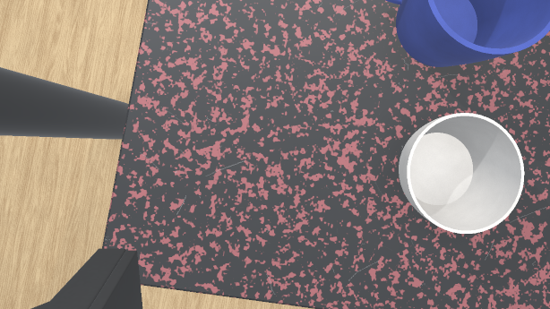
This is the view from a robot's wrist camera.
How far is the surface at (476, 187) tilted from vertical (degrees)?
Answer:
17
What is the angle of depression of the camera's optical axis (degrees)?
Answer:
89
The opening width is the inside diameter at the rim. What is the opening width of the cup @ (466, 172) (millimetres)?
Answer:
86
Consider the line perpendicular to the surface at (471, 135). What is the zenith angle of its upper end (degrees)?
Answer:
76
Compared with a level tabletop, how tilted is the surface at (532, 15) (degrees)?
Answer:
87
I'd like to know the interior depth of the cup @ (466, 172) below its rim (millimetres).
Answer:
68
